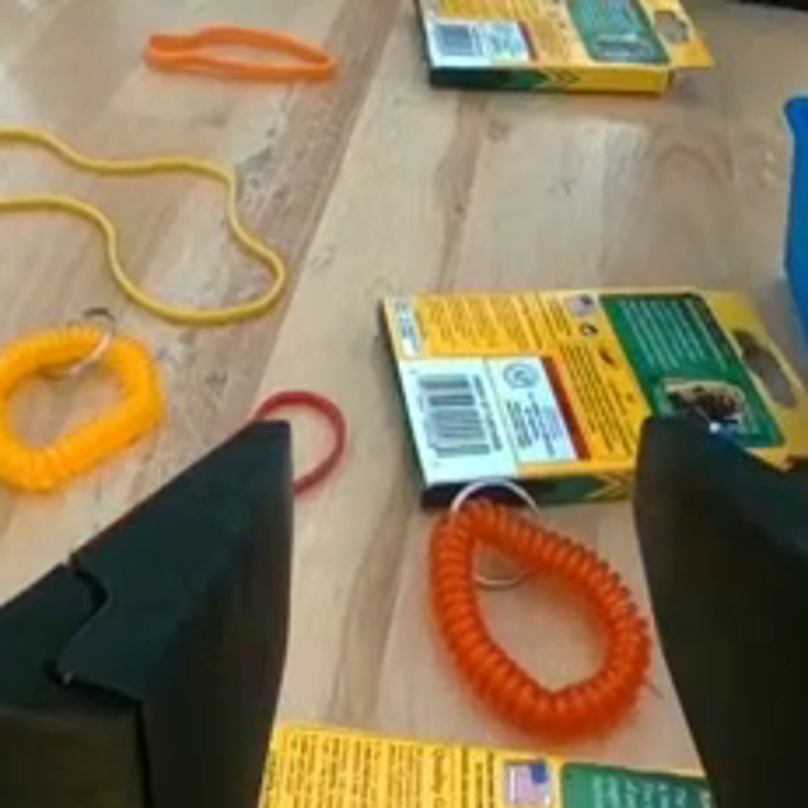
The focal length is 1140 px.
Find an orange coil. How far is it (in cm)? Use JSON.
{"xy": [561, 715], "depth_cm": 23.6}
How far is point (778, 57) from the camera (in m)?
0.496
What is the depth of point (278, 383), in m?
0.317
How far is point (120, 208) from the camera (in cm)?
37.7
